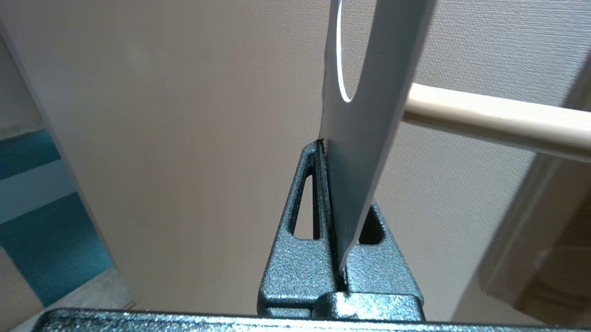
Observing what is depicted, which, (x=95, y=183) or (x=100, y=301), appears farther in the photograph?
(x=100, y=301)

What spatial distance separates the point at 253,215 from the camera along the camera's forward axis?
1.224ft

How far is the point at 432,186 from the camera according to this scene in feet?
0.73

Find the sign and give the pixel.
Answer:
[364, 139]

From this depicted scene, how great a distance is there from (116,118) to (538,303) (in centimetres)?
55.5

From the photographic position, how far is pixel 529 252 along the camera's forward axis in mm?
187

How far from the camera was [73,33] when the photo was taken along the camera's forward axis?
0.43m

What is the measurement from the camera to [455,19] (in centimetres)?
17.0

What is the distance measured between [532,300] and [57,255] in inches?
64.56

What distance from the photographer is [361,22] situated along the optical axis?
0.20m

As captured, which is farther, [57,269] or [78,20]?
[57,269]

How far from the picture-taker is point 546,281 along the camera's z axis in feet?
0.62

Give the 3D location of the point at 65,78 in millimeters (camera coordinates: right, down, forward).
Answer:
(-409, -156, 523)

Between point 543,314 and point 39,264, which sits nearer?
point 543,314

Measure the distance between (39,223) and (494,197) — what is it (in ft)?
6.21

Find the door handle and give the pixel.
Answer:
(494, 120)

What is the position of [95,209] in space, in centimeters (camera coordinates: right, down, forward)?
(-52.4, 11.2, 76.9)

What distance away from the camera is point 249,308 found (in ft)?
1.64

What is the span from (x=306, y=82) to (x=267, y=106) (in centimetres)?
5.3
